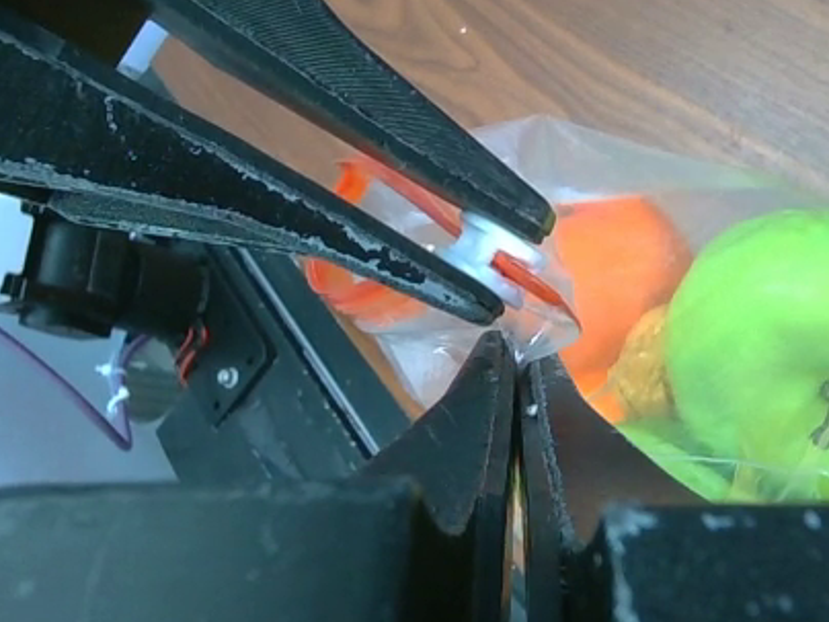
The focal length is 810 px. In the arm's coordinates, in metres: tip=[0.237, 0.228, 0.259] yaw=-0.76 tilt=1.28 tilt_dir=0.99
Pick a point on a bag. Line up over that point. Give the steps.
Bag: at (762, 337)
Spot straight below the gripper: (517, 345)
Gap right in the image ≈ 0.026 m
Gap up in the image ≈ 0.013 m
Image right, in the arm's axes = (cos(yaw), sin(yaw)) = (cos(-0.76), sin(-0.76)) = (0.725, -0.689)
Image up, in the arm's axes = (-sin(yaw), cos(yaw)) = (0.689, 0.725)
Move = gap right · image right + gap up · image up = 0.026 · (0.725, -0.689) + 0.013 · (0.689, 0.725) = (0.028, -0.008) m
New position = tip + move = (0.237, 0.228) + (0.028, -0.008) = (0.265, 0.220) m
Length of the move = √(0.028² + (-0.008)²) = 0.029 m
Already lined up (within 0.02 m)? 0.029 ≥ 0.02, so no
